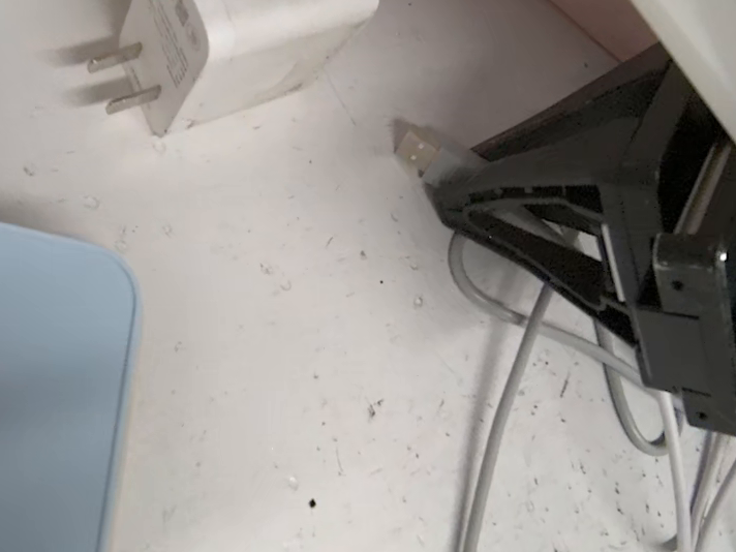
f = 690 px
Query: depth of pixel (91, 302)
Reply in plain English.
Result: The camera is separated from pixel (91, 302) by 6.0 in.
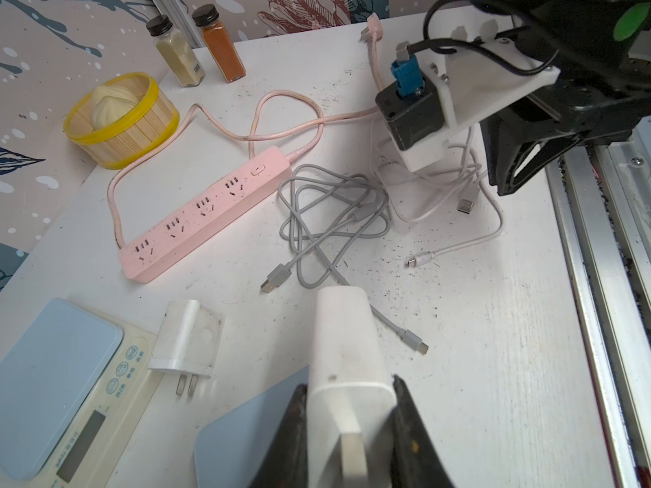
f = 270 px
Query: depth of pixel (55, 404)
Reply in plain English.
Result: The camera is separated from pixel (55, 404) by 10.8 in.
